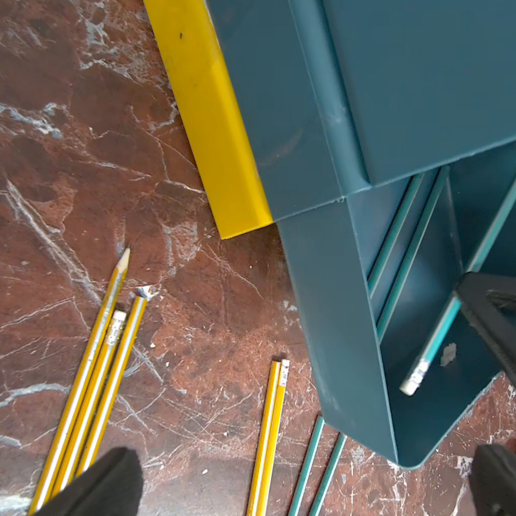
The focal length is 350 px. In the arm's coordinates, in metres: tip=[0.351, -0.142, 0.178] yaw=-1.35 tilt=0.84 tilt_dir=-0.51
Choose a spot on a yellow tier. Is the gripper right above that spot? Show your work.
Yellow tier: at (208, 111)
Where the gripper would land: (154, 376)
Offset right in the picture ≈ 0.010 m
Offset up in the picture ≈ 0.150 m
Picture right, in the arm's axes = (cos(yaw), sin(yaw)) = (cos(-1.35), sin(-1.35)) = (0.219, -0.976)
Picture up, in the arm's axes = (-sin(yaw), cos(yaw)) = (0.976, 0.219)
Move = offset right × picture right + offset up × picture up = 0.010 × (0.219, -0.976) + 0.150 × (0.976, 0.219) = (0.149, 0.023) m
New position = tip + move = (0.351, -0.142) + (0.149, 0.023) = (0.500, -0.119) m
Length of the move = √(0.149² + 0.023²) = 0.151 m
Lined up (within 0.02 m)? 0.151 ≥ 0.02, so no
